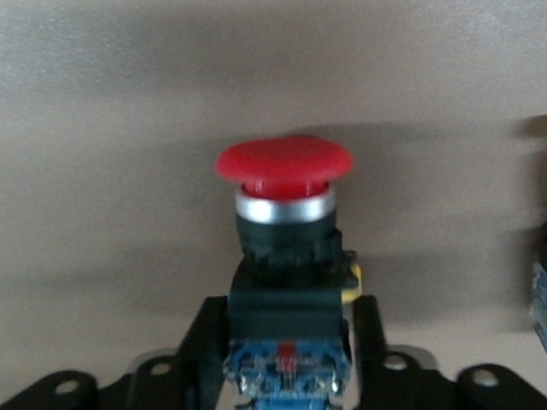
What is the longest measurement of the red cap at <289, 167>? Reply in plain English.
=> Physically, the red cap at <289, 167> is about 3.9 centimeters in length.
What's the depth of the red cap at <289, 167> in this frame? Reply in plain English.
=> In camera coordinates, the red cap at <289, 167> has a depth of 14.0 centimeters.
